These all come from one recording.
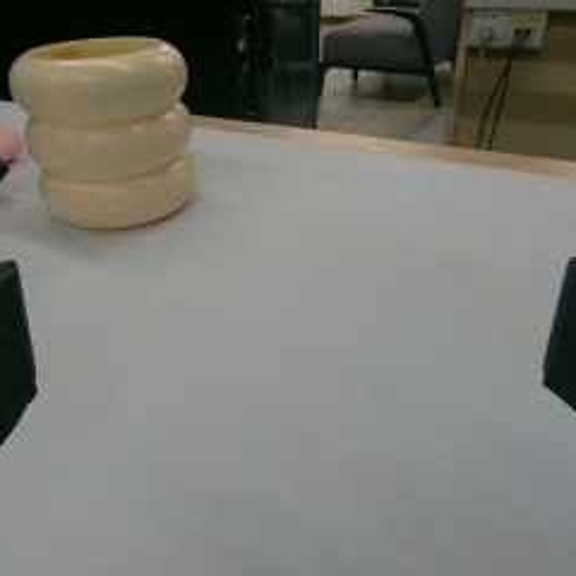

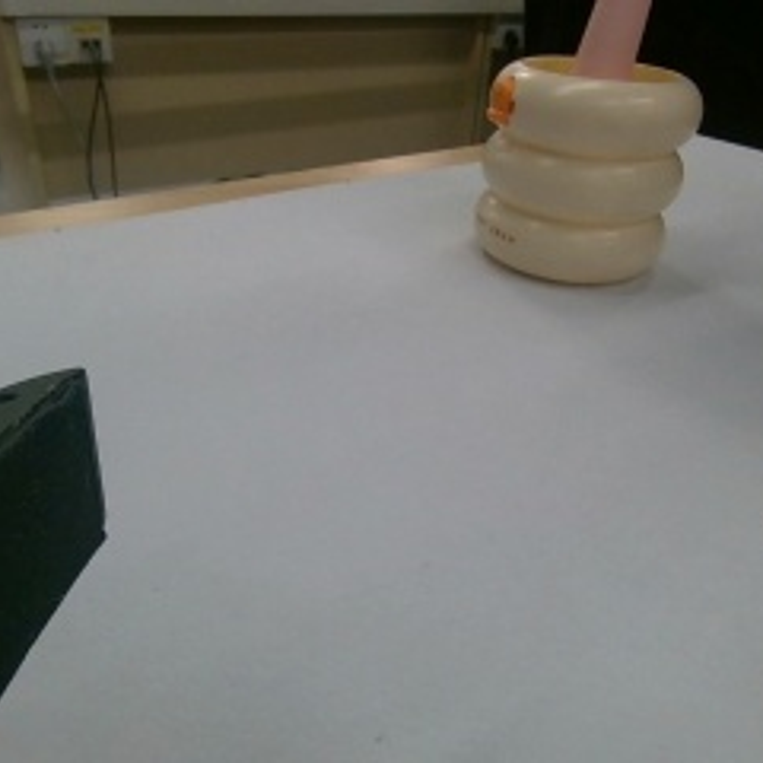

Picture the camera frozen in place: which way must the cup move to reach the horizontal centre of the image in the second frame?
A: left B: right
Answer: A
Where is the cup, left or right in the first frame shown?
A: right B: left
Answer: B
